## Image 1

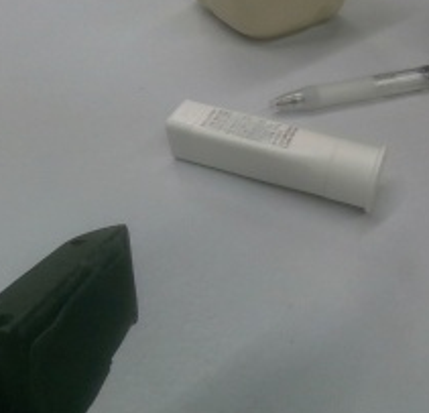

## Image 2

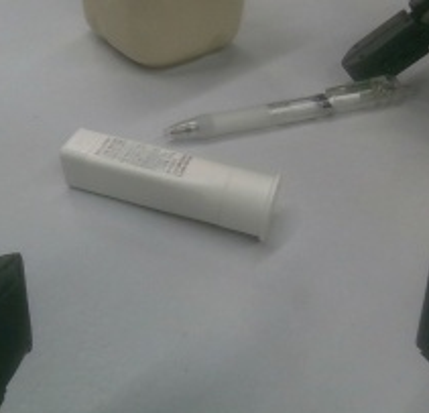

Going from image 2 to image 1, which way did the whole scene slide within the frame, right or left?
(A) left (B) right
B
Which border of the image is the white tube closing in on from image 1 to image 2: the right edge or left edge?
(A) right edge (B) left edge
B
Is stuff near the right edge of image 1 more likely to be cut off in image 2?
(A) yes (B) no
B
